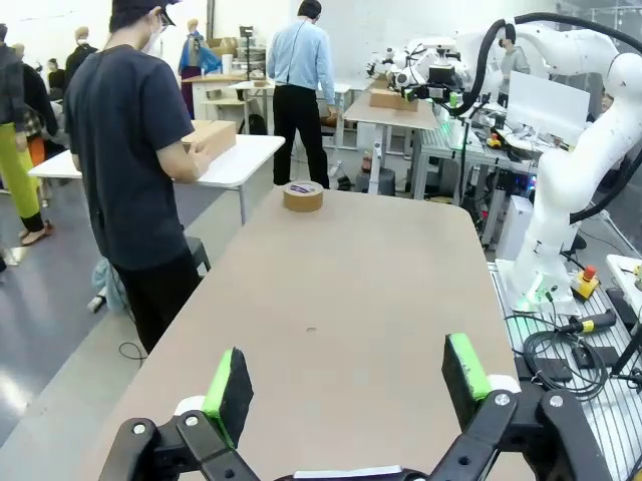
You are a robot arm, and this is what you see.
Which is farther away in this picture, pixel (57,30) or the tape roll seen at (303,194)? Reply in plain English.
=> Probably pixel (57,30).
Pick the farther one: pixel (100,25) or pixel (157,129). Reply in plain English.
=> It would be pixel (100,25).
Tell me the distance between the camera and pixel (610,245). Report lengths in feet. Reply in plain English.
=> 8.7 ft, roughly.
Checking: how far is pixel (412,106) from my camera right now in feet? Reply in plain English.
=> About 7.9 ft from the camera.
